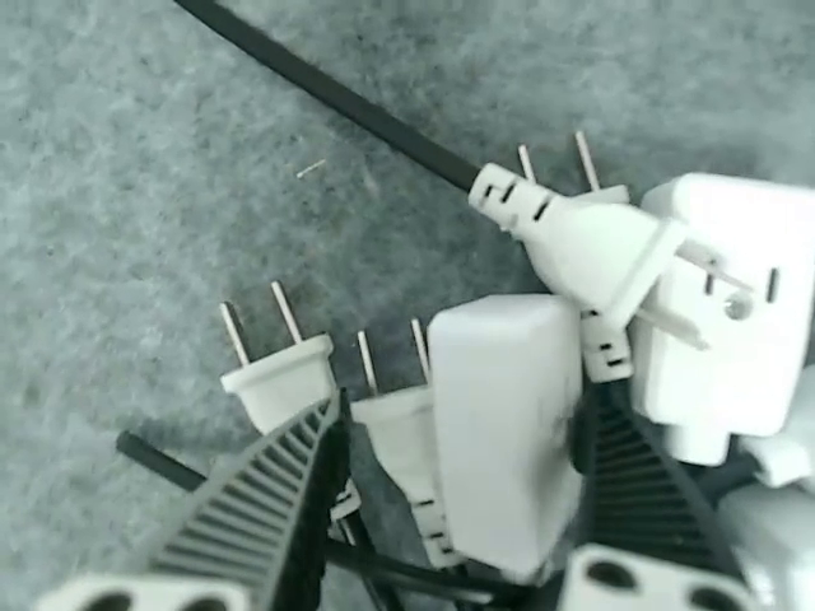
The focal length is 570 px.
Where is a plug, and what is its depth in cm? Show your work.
Position in the image: (731, 388)
Edges: (712, 465), (733, 178)
Apparent size = sqrt((733 - 712)**2 + (465 - 178)**2) = 288 px
Actual size ~ 5.7 cm
Depth = focal length * actual size / apparent size = 570 * 5.7 / 288 = 11.3 cm
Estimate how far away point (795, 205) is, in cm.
11.0
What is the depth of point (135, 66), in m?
0.131
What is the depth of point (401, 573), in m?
0.115
